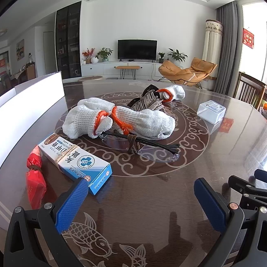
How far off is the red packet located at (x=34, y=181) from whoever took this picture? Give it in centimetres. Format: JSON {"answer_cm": 10.2}
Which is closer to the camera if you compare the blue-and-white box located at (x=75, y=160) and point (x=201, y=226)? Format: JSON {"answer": "point (x=201, y=226)"}
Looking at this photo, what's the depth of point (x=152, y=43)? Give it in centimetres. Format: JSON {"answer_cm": 220.8}
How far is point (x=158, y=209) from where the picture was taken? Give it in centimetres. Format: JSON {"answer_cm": 12.0}
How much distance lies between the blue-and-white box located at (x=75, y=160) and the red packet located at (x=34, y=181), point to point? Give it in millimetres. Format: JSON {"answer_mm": 60}
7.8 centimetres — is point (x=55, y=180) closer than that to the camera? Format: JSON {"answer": false}
